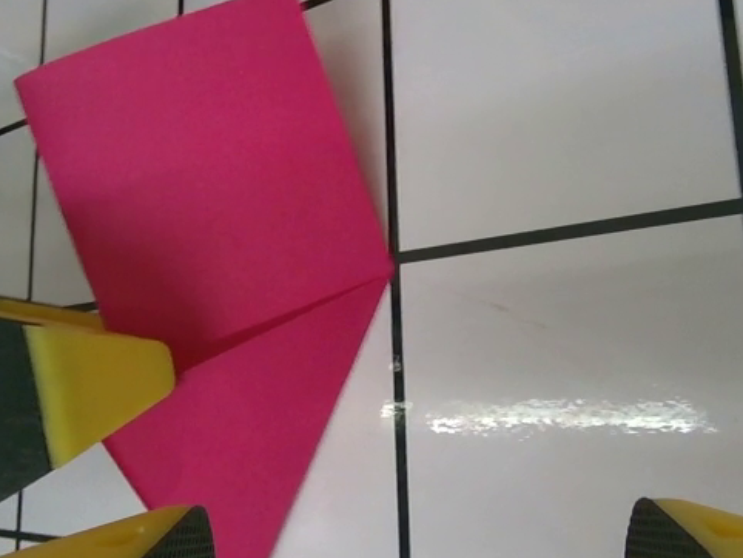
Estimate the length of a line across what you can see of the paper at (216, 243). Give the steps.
Actual size: about 15.7 cm
Opposite edges: (153, 25), (292, 503)
Size in the image = sqrt((292 - 153)^2 + (503 - 25)^2) = 498 px
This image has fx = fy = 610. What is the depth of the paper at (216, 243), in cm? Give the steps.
Depth = focal length * actual size / size in the image = 610 * 15.7 / 498 = 19.2 cm
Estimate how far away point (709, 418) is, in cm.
14.7
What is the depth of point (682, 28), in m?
0.159
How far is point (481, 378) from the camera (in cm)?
17.6
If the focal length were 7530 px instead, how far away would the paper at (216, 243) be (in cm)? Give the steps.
Depth = focal length * actual size / size in the image = 7530 * 15.7 / 498 = 237.4 cm
